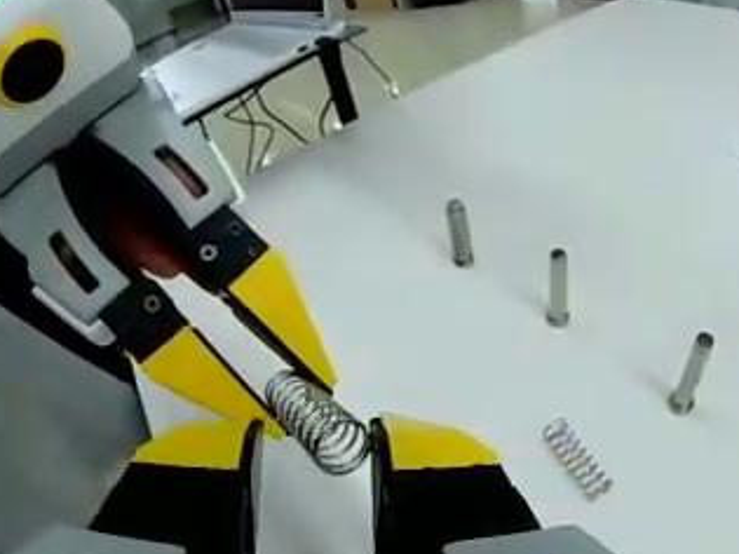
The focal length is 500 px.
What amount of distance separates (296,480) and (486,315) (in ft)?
0.56

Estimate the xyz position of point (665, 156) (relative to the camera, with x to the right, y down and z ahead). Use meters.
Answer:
(0.304, -0.109, 0.430)

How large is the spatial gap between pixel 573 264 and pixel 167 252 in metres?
0.30

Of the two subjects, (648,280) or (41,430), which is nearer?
(41,430)

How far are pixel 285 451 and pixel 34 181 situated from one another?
22.2 centimetres

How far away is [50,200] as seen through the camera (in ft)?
0.47

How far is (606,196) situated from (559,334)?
0.553 feet

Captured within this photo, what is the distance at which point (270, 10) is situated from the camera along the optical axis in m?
0.62

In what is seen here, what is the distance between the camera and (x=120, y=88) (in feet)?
0.49

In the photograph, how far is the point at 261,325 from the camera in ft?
0.50

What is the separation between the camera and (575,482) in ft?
0.78

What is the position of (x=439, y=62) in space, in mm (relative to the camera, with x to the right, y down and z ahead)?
(508, -1432, 3124)

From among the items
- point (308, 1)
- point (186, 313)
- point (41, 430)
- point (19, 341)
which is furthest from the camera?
point (308, 1)

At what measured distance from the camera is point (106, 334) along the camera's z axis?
5.66 inches

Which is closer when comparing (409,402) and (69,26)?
(69,26)

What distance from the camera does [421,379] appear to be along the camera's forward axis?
0.32 meters

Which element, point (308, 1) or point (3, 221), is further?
point (308, 1)

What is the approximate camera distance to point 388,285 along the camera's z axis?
0.40m

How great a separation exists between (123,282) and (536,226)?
1.141 ft

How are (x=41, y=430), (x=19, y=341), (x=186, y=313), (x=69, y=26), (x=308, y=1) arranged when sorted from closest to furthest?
(x=69, y=26)
(x=41, y=430)
(x=19, y=341)
(x=186, y=313)
(x=308, y=1)

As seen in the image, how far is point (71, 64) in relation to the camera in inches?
4.68

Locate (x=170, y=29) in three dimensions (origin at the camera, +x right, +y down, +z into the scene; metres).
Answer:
(-2.395, -2.987, 5.145)

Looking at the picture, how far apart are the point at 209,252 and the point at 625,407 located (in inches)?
9.73
